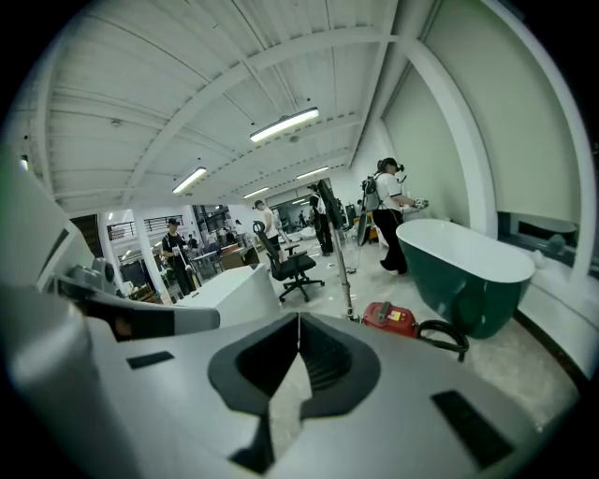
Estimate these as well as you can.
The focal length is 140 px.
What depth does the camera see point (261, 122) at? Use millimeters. It's roughly 2000 mm from the lens.
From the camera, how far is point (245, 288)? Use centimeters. Point (245, 288) sits about 134.1 cm away.
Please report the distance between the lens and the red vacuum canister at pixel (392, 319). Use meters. Roughly 0.573 m from the viewpoint.
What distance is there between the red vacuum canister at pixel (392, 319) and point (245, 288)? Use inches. Looks like 50.1 in.
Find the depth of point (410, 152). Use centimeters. 167.2 cm, roughly.
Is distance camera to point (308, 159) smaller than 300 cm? Nope.
